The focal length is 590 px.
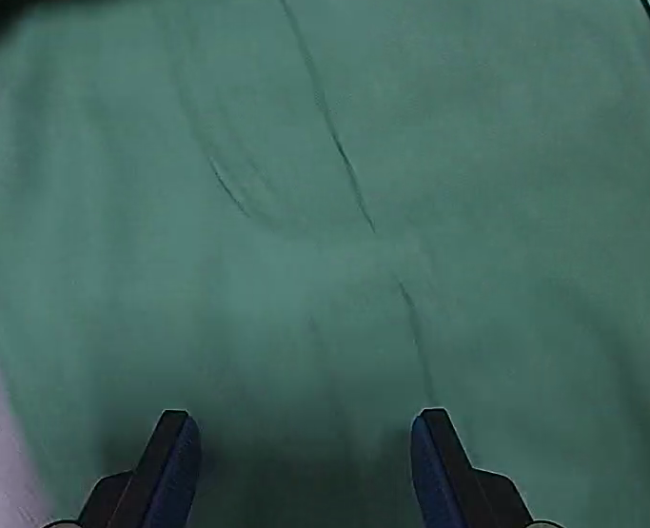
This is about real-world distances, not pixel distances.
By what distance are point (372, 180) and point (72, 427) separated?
0.094m

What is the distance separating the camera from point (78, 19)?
14.0 cm

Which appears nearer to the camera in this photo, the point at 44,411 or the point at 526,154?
the point at 44,411

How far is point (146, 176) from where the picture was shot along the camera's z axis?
136 millimetres

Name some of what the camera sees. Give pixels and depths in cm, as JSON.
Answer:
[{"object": "green button-up work shirt", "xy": [394, 99], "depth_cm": 15.1}]

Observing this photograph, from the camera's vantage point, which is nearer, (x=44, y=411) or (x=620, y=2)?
(x=44, y=411)

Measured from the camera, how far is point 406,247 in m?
0.143

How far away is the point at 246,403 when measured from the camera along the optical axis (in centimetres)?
13.0

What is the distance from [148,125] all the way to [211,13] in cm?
3.7

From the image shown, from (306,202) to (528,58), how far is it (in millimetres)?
81

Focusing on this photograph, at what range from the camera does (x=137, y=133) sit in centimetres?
13.8

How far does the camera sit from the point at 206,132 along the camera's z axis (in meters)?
0.142

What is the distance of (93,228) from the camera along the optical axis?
13.1 cm

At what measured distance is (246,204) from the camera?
140 mm

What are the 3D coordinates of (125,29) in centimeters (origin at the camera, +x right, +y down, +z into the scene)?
(-5.3, -6.4, 14.2)

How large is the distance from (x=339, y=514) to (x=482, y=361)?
0.167 feet

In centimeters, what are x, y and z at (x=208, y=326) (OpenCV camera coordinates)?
(-2.7, 1.4, 13.2)

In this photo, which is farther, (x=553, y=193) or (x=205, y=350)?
(x=553, y=193)
